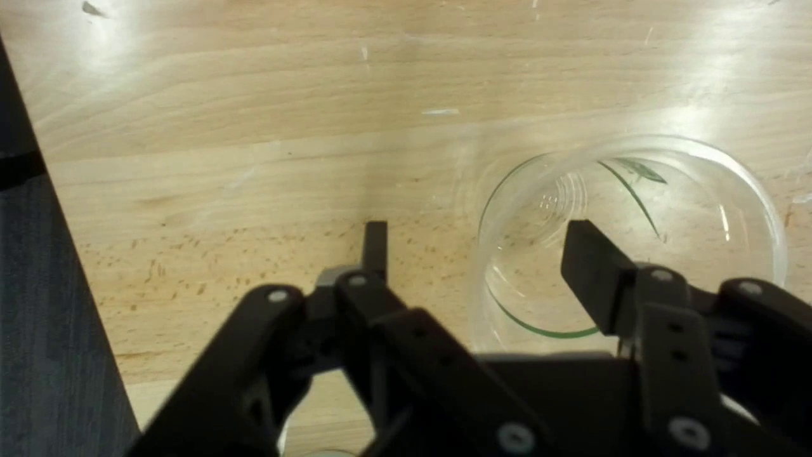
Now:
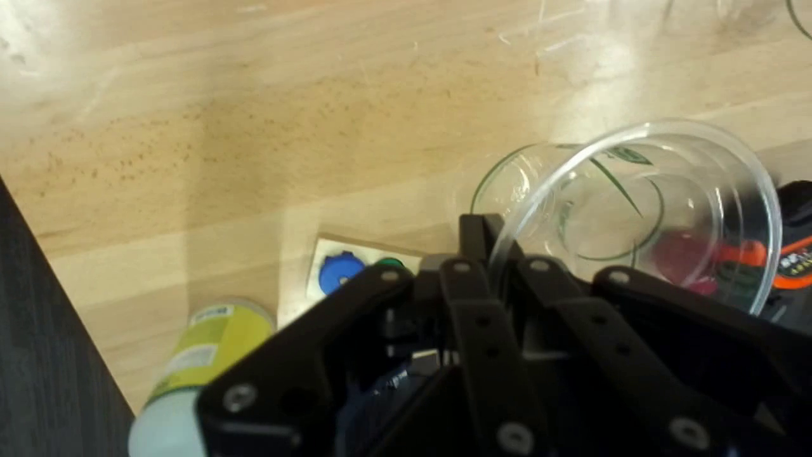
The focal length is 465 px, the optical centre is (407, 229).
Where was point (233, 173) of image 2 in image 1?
hidden
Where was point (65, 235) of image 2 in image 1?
[151, 358]
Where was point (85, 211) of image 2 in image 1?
[181, 332]
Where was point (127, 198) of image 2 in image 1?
hidden
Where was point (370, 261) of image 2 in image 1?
hidden
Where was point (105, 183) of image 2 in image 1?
[212, 302]
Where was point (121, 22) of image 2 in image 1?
[272, 113]
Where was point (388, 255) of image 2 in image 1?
hidden
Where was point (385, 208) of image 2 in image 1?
hidden
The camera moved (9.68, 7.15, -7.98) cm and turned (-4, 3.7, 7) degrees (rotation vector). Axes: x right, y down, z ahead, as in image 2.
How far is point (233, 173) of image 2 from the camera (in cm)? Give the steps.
Same point in image 1: hidden, so can't triangulate
Depth ≈ 35.0 cm
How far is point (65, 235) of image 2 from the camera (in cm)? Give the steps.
Same point in image 1: (151, 358)
Lens distortion: small
Without the rotation = (151, 358) rotated by (4, -3.7, -7) degrees = (132, 360)
Disparity in y = 360 − 235 = 125 px
Pixels from centre = 360 − 229 = 131 px
Depth = (focal length × move down − pixels from centre × move ahead) / disparity = (465 × 7.15 − 131 × (-7.98)) / 125 = (3324.75 − (-1045.38)) / 125 = 4370.13 / 125 = 35.0 cm
